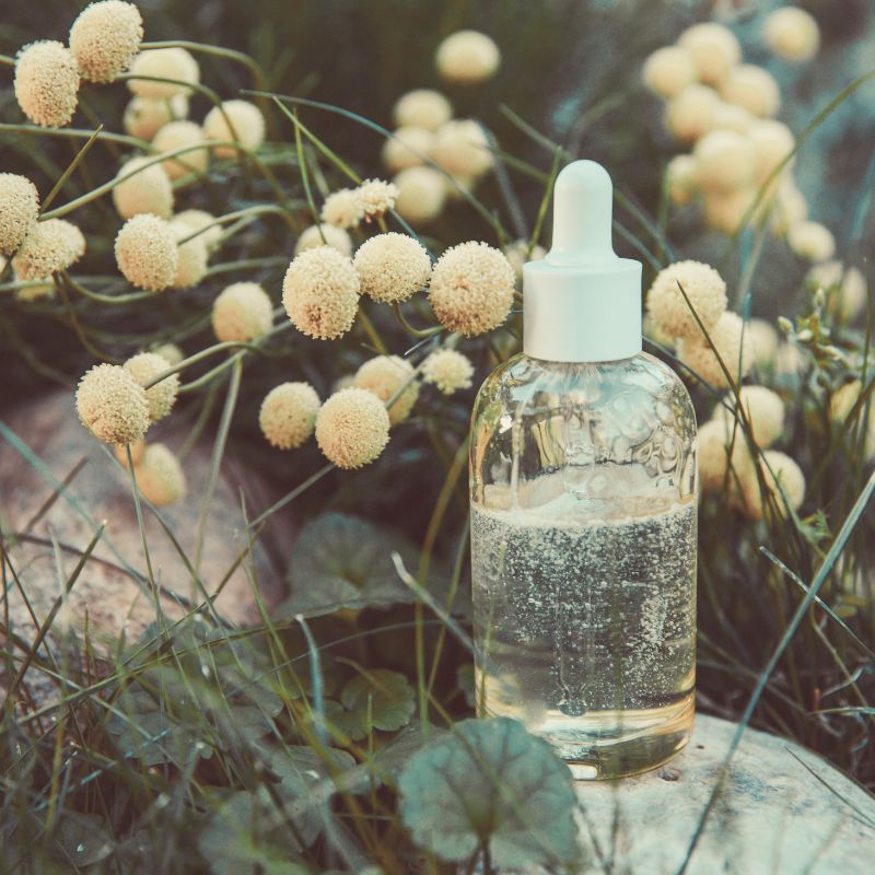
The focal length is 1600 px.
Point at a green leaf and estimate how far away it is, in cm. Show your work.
Position in the image: (490, 796)
Edge pixels: (403, 772), (575, 825)
Size in pixels = sqrt((575 - 403)^2 + (825 - 772)^2) = 180 px
Real size: about 2.9 cm
Depth = focal length * real size / size in pixels = 1600 * 2.9 / 180 = 25.8 cm
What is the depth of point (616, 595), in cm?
27.7
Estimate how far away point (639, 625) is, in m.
0.287
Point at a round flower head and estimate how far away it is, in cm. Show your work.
Position in the image: (471, 289)
Edge pixels: (466, 335), (478, 243)
Size in pixels = sqrt((478 - 466)^2 + (335 - 243)^2) = 93 px
Real size: about 1.6 cm
Depth = focal length * real size / size in pixels = 1600 * 1.6 / 93 = 27.5 cm
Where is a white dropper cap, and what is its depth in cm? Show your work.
Position in the image: (582, 279)
Edge pixels: (580, 360), (584, 161)
Size in pixels = sqrt((584 - 580)^2 + (360 - 161)^2) = 199 px
Real size: about 3.4 cm
Depth = focal length * real size / size in pixels = 1600 * 3.4 / 199 = 27.3 cm
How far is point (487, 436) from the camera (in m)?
0.292
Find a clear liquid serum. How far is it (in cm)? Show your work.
Position in the image: (584, 511)
Edge pixels: (575, 165), (593, 778)
Size in pixels = sqrt((593 - 575)^2 + (778 - 165)^2) = 613 px
Real size: about 11.0 cm
Depth = focal length * real size / size in pixels = 1600 * 11.0 / 613 = 28.7 cm
